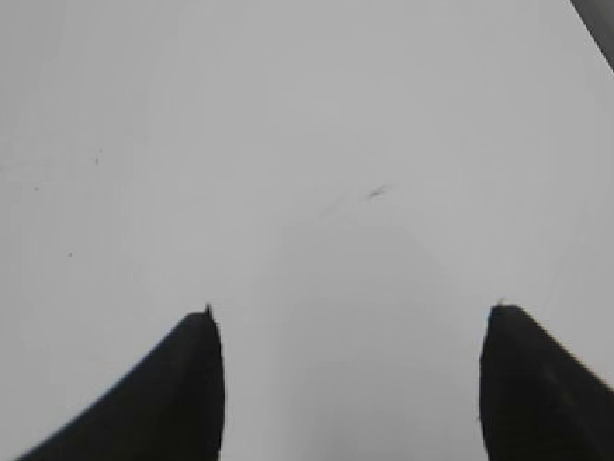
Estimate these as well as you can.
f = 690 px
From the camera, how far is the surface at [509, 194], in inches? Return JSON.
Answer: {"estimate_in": 14.6}
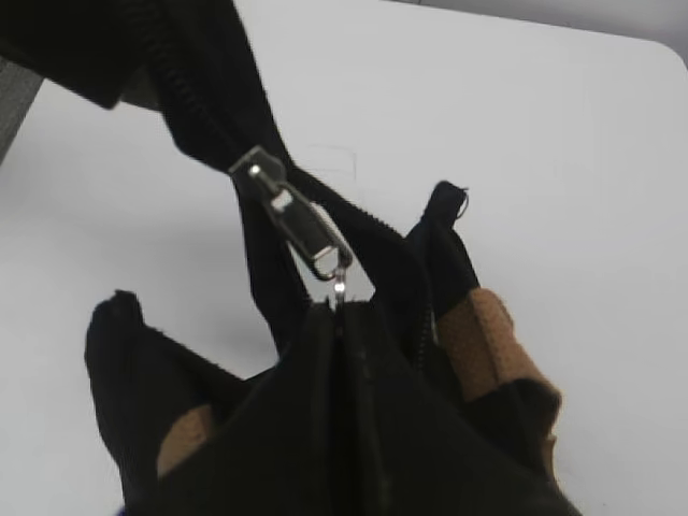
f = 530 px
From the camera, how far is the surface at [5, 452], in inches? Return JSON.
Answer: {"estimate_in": 10.4}
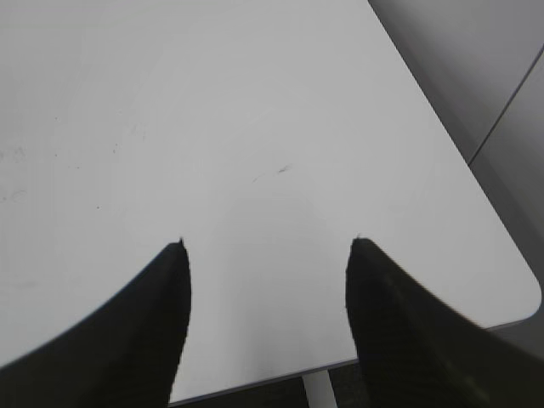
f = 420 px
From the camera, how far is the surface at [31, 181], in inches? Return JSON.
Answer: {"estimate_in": 15.1}
